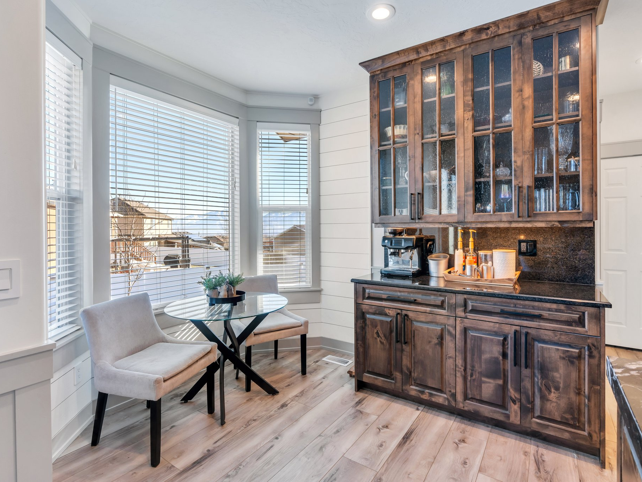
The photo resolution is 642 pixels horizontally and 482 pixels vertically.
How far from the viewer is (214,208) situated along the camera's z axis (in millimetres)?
3386

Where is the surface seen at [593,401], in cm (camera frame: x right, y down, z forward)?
(155, 91, 187)

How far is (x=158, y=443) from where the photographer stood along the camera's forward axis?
6.34 ft

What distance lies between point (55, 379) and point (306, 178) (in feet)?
8.88

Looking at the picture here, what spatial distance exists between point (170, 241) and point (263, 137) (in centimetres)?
152

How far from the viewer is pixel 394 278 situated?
276 cm

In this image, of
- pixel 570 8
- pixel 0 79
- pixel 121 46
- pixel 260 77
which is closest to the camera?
pixel 0 79

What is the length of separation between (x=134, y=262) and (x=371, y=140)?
86.9 inches

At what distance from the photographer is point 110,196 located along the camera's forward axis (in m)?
2.58

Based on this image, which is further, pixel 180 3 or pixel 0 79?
pixel 180 3

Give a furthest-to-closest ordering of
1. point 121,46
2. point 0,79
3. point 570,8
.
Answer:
point 121,46 > point 570,8 > point 0,79

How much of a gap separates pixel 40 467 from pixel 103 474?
89 centimetres

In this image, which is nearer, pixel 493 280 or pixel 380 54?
pixel 493 280

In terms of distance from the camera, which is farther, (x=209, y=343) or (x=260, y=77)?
(x=260, y=77)

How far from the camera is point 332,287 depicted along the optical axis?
3724 mm

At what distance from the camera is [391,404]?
2.59 m

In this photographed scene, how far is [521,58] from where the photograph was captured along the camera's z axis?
224 cm

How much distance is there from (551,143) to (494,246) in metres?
0.85

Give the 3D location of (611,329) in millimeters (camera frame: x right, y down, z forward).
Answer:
(3157, 965, 3578)

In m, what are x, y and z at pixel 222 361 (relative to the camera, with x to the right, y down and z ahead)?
(-0.72, 0.88, 2.49)

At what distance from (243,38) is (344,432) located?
2.95m

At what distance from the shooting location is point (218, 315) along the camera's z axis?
7.55 feet

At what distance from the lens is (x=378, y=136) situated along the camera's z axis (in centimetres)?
290
